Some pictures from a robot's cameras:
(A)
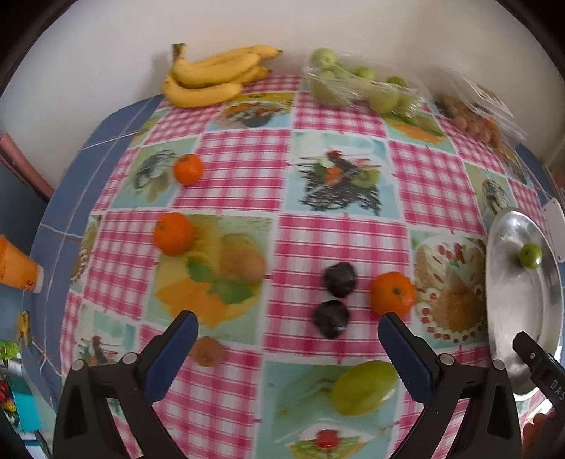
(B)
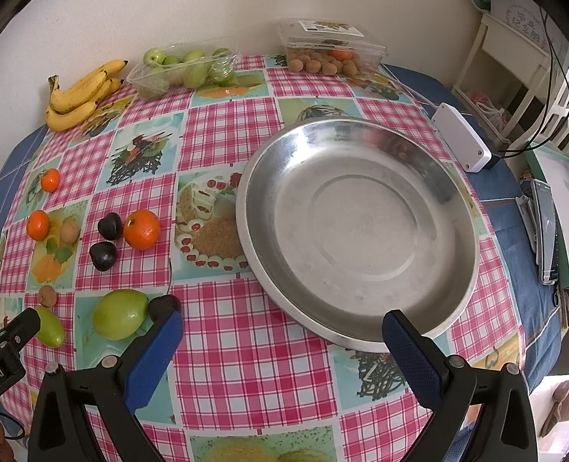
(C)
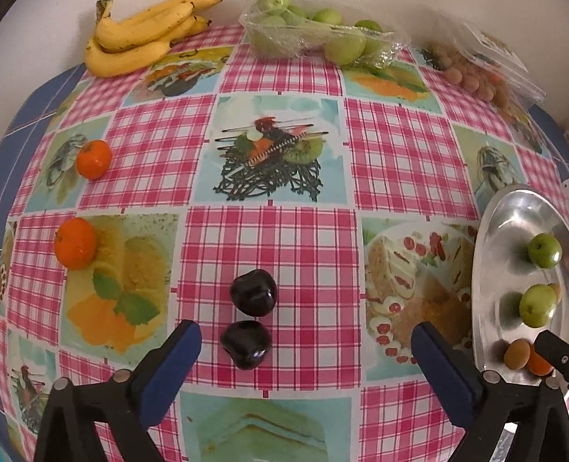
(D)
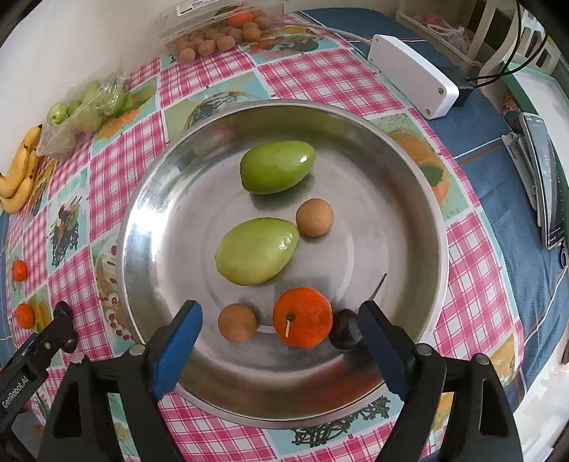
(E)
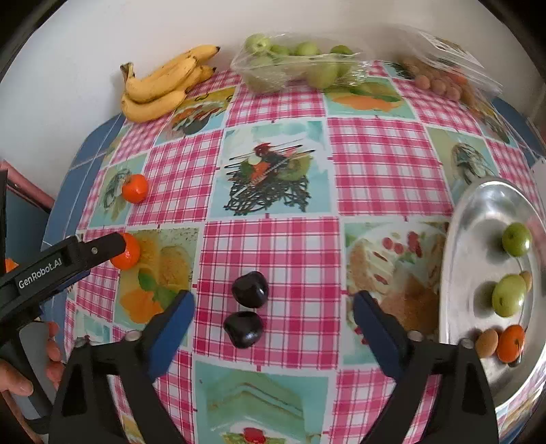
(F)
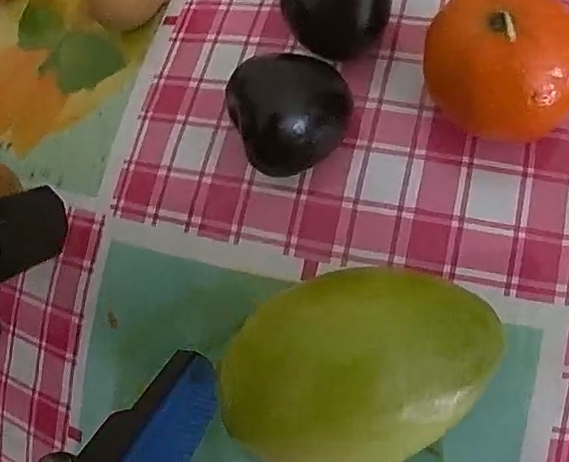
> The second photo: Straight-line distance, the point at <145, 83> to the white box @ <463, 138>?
0.474 m.
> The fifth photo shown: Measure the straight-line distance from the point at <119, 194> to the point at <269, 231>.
0.237 m.
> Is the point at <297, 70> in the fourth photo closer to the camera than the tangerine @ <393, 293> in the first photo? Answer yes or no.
No.
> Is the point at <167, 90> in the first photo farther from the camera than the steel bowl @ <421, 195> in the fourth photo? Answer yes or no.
Yes.
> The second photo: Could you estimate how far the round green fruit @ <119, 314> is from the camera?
0.134 m.
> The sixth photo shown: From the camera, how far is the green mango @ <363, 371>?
0.082 m.
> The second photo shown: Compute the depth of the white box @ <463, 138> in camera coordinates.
0.248 m.
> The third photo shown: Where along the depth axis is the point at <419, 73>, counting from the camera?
0.253 m.
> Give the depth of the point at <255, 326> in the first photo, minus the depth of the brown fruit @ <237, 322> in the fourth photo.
0.033 m.
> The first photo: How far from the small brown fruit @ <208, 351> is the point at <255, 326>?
0.042 m.
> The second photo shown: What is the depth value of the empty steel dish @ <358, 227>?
0.207 m.
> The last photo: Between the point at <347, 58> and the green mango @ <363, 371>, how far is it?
0.074 m.
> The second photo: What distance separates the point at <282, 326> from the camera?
0.166 m.
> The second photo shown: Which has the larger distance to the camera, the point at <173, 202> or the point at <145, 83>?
The point at <145, 83>.
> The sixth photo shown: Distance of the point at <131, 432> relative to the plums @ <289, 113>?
0.069 m.
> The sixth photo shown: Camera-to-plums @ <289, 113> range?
0.106 m.
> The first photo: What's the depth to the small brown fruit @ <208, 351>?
0.136 m.
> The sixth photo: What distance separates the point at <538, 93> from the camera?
0.088 m.
